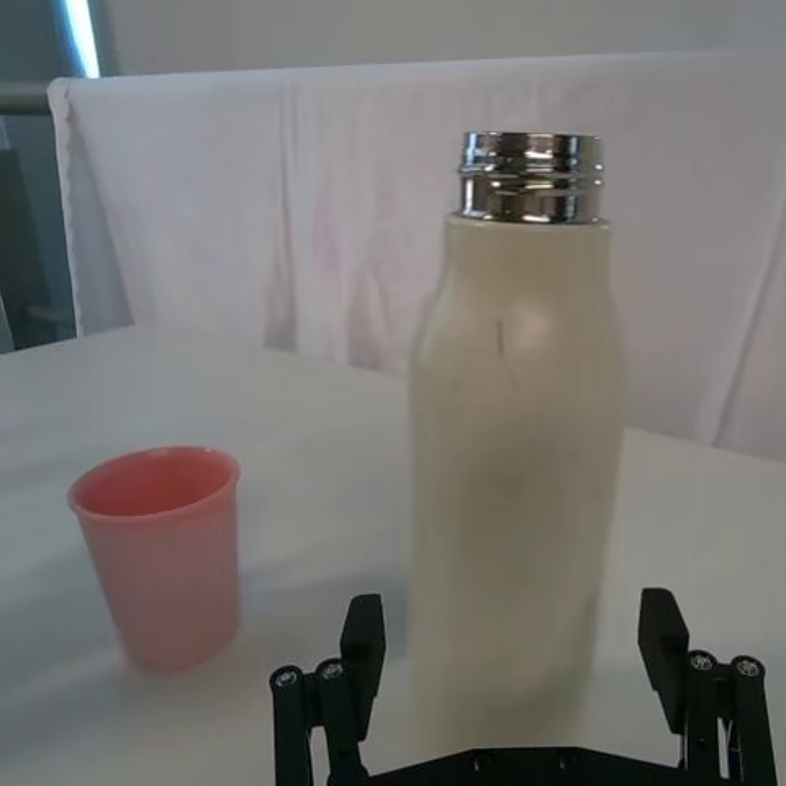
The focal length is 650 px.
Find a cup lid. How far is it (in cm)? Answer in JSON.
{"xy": [531, 177], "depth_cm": 16.2}
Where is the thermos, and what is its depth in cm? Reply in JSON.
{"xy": [518, 444], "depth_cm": 17.2}
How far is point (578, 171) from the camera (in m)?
0.165
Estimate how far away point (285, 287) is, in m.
0.782
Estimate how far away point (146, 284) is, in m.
0.902
